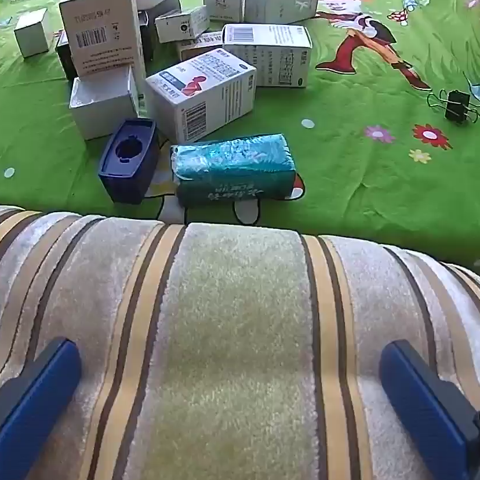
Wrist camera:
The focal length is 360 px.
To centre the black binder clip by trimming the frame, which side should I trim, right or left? Left
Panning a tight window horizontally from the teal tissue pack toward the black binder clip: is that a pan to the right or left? Right
